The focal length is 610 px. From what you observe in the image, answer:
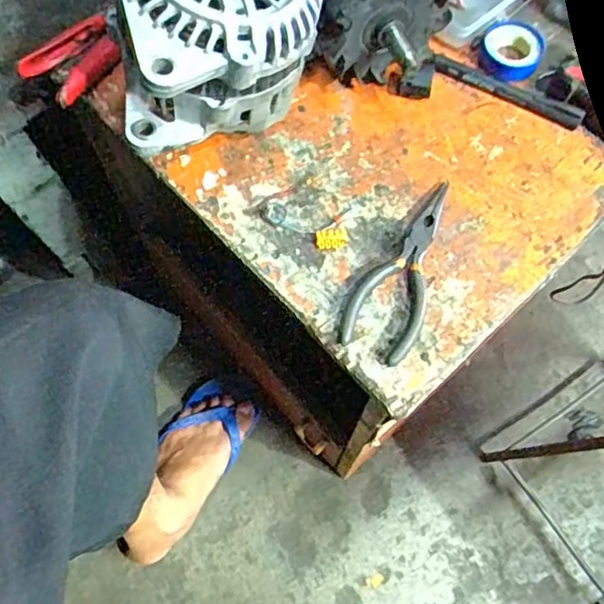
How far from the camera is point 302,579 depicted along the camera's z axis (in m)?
0.822

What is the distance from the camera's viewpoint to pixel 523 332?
3.195 feet

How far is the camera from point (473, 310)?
438mm

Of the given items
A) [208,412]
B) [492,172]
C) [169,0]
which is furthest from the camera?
[208,412]

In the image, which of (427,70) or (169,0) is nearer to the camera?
(169,0)

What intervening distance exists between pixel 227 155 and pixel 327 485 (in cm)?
54.3

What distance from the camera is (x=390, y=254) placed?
0.457 metres

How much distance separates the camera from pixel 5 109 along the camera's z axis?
0.566 meters

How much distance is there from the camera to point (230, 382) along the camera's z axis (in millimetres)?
894

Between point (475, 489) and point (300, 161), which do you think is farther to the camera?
point (475, 489)

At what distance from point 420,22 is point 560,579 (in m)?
0.742

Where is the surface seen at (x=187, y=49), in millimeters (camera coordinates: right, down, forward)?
(-72, -158, 381)

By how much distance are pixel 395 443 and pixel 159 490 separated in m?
0.345

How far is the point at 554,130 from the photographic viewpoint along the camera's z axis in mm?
497

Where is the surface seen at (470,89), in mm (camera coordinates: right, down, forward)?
(143, -180, 514)

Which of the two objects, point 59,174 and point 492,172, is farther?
point 59,174

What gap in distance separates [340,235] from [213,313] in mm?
470

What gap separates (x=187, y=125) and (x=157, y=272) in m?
0.425

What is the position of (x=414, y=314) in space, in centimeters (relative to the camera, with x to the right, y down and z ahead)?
(8.0, 0.9, 43.1)

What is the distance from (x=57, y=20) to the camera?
0.535 m

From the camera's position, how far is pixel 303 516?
85.2cm

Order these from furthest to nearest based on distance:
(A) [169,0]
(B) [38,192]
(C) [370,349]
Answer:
(B) [38,192]
(C) [370,349]
(A) [169,0]

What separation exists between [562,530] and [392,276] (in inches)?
23.85
